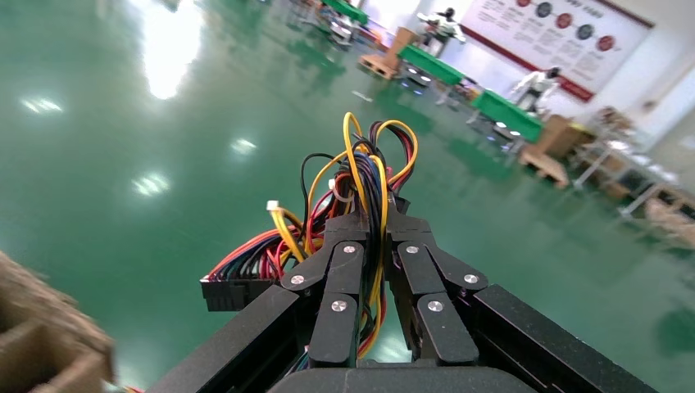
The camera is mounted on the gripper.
From the lens, the surface at (84,350) is about 0.39 m away.
Seen from the camera, the surface at (632,125) lies at a depth of 6.18 m.
The Euclidean distance from the surface at (632,125) to the surface at (282,141) measures 6.40 m.
Comparing how far the surface at (74,368) and the surface at (297,137) are from the camera, the nearer is the surface at (74,368).
